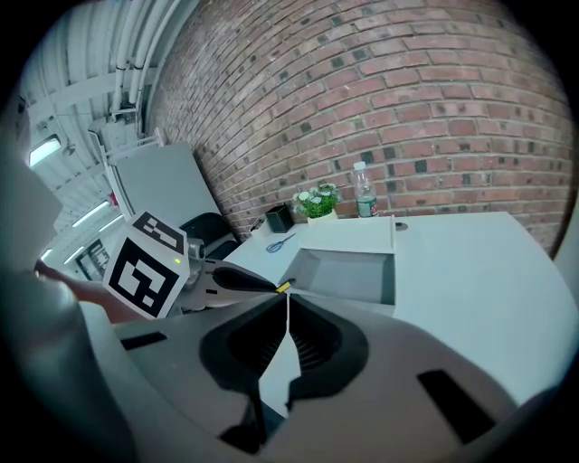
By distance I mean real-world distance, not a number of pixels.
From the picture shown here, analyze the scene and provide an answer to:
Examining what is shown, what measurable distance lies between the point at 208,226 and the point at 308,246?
735mm

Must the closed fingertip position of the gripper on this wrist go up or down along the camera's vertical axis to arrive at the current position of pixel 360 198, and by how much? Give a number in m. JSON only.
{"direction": "up", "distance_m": 0.145}

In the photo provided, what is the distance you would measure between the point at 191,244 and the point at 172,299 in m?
0.07

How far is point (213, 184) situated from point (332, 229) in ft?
3.14

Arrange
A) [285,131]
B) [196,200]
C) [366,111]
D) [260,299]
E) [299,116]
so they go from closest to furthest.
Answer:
[260,299] < [366,111] < [299,116] < [285,131] < [196,200]

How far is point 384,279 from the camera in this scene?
0.828 ft

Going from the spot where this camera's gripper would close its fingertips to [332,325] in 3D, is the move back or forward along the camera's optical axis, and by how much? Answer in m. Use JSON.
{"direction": "back", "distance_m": 0.049}

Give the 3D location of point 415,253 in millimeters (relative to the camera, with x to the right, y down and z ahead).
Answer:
(320, 64, 276)

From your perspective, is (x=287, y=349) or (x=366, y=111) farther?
(x=366, y=111)

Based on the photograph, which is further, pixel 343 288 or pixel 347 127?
pixel 347 127

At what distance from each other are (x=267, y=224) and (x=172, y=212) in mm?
591

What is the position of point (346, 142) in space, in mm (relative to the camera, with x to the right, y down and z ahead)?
(197, -305, 416)

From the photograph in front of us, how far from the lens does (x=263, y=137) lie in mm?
554

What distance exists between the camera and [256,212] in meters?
0.86

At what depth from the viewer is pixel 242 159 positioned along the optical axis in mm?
682

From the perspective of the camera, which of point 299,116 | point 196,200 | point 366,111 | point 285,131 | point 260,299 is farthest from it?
point 196,200

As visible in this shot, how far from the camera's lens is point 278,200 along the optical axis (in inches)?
28.11

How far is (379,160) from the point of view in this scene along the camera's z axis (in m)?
0.39

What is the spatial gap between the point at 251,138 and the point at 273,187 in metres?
0.27

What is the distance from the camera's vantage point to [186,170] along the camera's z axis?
73.7 cm

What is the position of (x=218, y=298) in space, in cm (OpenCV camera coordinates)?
(-7.4, 7.1, 12.0)

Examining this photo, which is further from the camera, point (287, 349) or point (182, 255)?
point (287, 349)

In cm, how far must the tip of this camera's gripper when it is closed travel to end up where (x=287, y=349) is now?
20.2

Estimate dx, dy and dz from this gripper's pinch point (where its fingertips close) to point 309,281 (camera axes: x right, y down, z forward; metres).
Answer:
(0.056, 0.084, 0.231)

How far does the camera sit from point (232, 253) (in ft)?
2.26

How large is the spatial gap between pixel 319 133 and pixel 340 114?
0.10m

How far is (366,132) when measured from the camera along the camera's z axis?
36.5 centimetres
